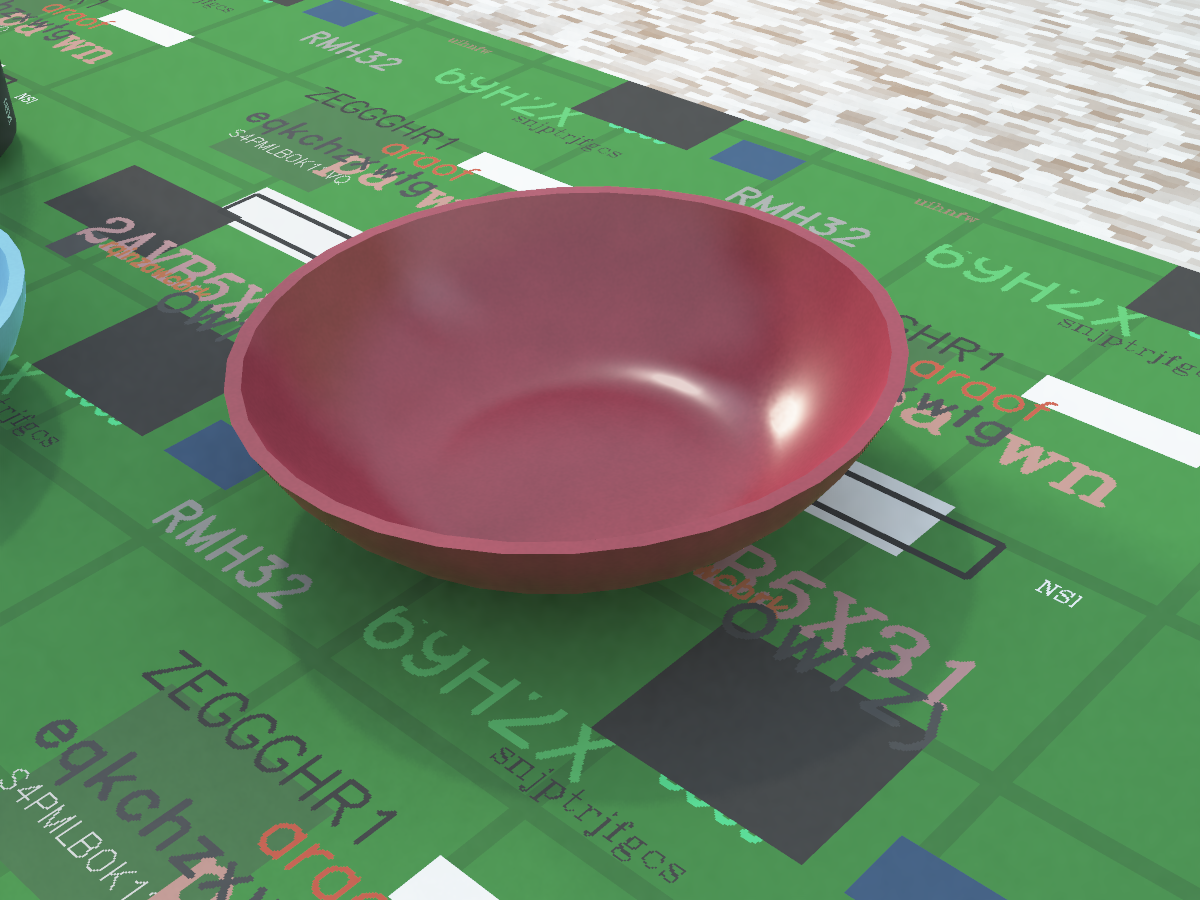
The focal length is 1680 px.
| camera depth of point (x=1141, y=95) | 209.6 centimeters |
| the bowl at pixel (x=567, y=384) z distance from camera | 34.8 centimeters |
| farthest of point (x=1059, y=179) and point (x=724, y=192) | point (x=1059, y=179) |
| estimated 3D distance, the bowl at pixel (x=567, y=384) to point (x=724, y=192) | 9.9 centimeters |
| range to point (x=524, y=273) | 35.7 centimeters |
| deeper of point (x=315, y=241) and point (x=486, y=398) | point (x=315, y=241) |
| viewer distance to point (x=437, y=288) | 35.2 centimeters |
